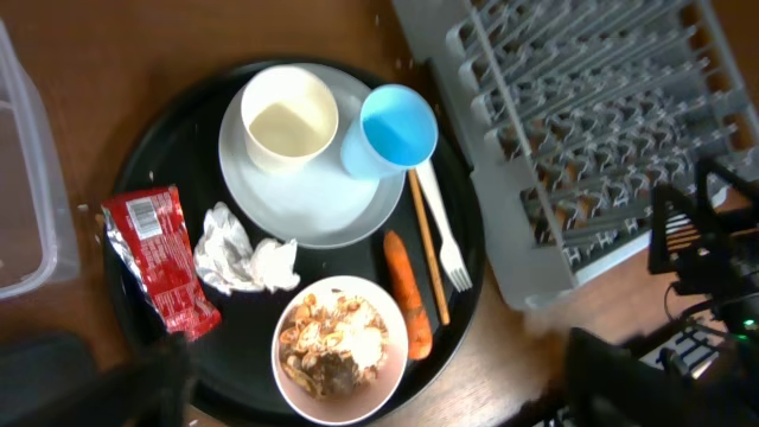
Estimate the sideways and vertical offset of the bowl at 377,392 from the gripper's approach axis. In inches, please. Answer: 0.1 inches left / 8.6 inches down
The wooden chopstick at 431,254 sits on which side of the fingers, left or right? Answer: right
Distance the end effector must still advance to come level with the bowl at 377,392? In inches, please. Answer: approx. 6.5 inches
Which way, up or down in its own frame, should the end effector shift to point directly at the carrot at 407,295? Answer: down
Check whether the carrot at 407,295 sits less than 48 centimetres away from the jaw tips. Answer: yes
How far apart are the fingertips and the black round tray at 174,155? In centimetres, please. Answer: approx. 32.2 centimetres
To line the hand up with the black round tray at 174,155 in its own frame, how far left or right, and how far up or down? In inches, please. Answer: 7.3 inches left / 1.3 inches down
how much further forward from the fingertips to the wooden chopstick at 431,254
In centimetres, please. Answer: approx. 28.8 centimetres
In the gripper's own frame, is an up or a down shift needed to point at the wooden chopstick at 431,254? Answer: down
